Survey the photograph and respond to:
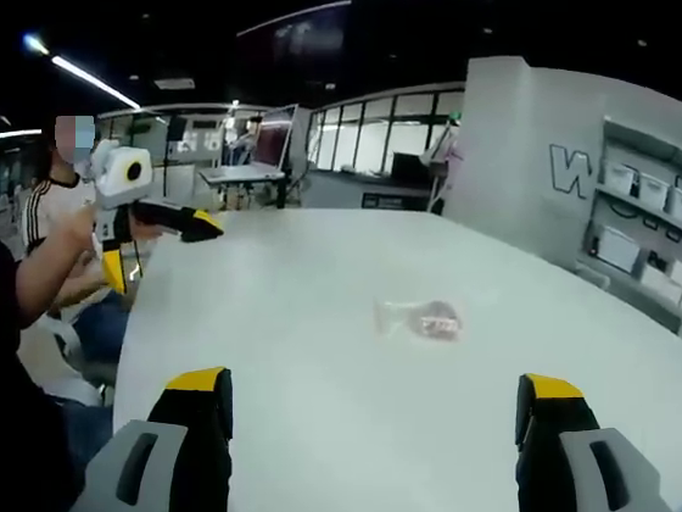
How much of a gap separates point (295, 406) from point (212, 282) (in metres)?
0.274

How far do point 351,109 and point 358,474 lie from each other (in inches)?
227.32

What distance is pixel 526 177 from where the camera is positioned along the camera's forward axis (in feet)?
6.547

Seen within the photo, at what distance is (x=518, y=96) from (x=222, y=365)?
3.214 metres

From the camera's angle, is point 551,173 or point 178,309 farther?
point 551,173

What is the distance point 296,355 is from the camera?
10.90 inches

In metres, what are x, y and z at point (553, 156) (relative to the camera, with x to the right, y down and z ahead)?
(2.026, -0.980, 1.703)

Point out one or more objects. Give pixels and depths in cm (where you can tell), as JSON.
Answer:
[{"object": "bag", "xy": [423, 320], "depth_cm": 34.7}, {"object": "seated person", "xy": [48, 217]}]

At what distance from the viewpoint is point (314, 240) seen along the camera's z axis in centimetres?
64.9

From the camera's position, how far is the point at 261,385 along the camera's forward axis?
8.92 inches

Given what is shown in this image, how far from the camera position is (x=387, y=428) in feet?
0.635

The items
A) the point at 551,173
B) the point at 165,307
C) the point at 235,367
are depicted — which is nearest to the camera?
the point at 235,367

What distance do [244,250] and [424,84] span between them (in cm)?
437.0

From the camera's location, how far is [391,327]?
34.5 centimetres

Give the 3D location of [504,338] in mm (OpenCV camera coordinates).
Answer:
(252, 130, 325)

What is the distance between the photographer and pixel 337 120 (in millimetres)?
5040

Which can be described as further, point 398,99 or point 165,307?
point 398,99

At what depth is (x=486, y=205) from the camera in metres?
2.438
